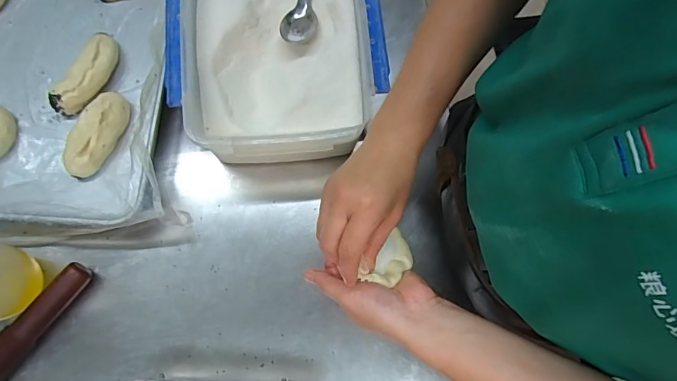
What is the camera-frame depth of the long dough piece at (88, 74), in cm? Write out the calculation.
Opposite edges: (114, 39), (57, 112)
Physical size across the view ~ 11.7 cm
Apparent size = sqrt((114 - 57)**2 + (112 - 39)**2) = 93 px
Focal length ~ 420 px
Distance = focal length * physical size / apparent size = 420 * 11.7 / 93 = 52.8 cm
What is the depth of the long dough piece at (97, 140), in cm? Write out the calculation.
Opposite edges: (120, 93), (70, 175)
Physical size across the view ~ 11.6 cm
Apparent size = sqrt((120 - 70)**2 + (175 - 93)**2) = 96 px
Distance = focal length * physical size / apparent size = 420 * 11.6 / 96 = 50.8 cm
